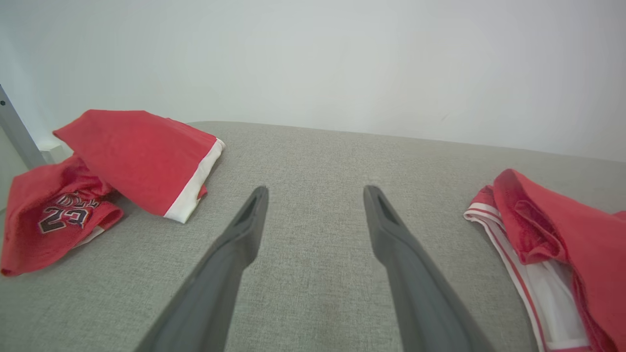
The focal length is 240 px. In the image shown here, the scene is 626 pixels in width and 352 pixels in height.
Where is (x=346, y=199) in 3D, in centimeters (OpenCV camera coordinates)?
(3.9, 1.4, 26.6)

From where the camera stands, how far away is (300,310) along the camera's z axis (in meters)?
0.175

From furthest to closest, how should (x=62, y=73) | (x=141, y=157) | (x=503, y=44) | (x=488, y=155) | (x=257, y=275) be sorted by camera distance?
(x=62, y=73) > (x=503, y=44) > (x=488, y=155) > (x=141, y=157) > (x=257, y=275)

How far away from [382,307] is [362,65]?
1.706 ft

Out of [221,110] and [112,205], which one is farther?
[221,110]

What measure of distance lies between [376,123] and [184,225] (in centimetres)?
51.6

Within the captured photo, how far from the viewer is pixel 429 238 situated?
0.741ft

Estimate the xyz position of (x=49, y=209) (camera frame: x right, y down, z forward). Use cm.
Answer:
(-24.3, 2.1, 20.7)

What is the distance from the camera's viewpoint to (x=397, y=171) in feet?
1.047

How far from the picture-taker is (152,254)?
20.6 cm

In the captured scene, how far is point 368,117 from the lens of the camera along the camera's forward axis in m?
0.599

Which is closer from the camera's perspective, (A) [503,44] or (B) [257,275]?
(B) [257,275]

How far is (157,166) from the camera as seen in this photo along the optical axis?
227 mm

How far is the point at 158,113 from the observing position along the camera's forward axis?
640 millimetres

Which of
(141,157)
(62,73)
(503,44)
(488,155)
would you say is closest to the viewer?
(141,157)

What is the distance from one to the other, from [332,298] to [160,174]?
19.5cm

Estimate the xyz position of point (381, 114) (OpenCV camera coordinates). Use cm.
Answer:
(17.5, -18.3, 59.3)

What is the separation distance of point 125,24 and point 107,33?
0.060 m

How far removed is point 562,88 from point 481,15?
27.1cm

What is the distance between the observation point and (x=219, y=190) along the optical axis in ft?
0.900

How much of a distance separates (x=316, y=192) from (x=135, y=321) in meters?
0.194

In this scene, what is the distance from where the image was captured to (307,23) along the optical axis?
19.80 inches

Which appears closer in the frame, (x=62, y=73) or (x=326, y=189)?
(x=326, y=189)
